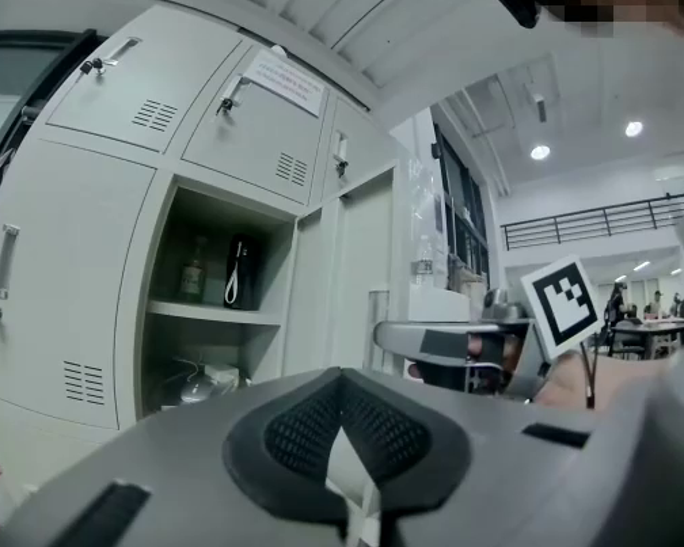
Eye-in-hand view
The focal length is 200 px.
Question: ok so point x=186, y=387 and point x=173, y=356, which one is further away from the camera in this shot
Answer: point x=173, y=356

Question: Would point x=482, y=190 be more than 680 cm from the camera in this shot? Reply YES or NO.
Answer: NO.

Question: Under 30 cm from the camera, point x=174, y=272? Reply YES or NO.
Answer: NO.

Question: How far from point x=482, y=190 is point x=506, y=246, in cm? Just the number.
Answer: 168.2

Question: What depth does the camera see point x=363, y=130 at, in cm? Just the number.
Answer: 58.3

